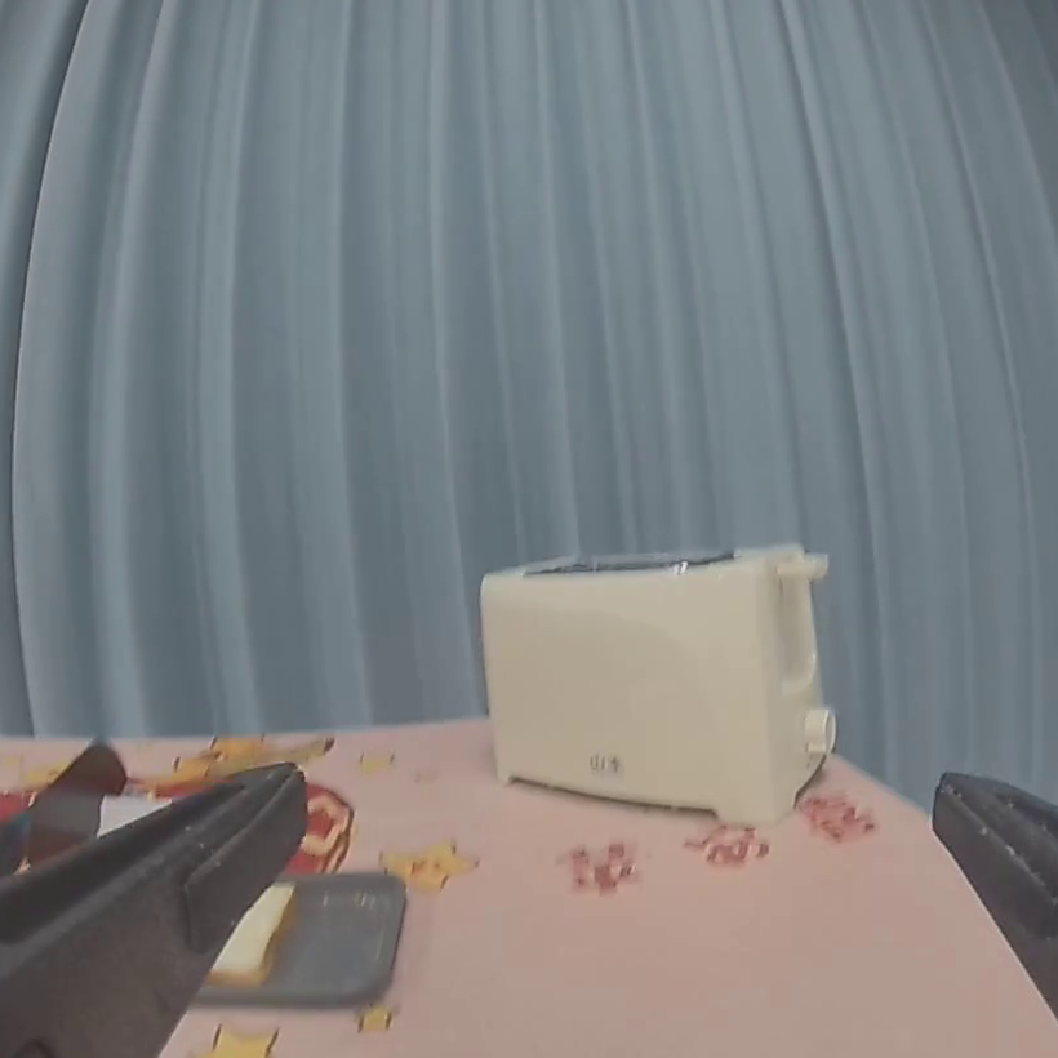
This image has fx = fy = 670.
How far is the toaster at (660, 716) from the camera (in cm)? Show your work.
Actual span ≈ 16.3 cm
Edges: (651, 555), (665, 806)
Span in the image = sqrt((665 - 651)^2 + (806 - 555)^2) = 251 px
Depth = focal length * actual span / span in the image = 670 * 16.3 / 251 = 43.5 cm
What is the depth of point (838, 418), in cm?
132.3
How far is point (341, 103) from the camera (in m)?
1.169
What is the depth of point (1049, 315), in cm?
144.2
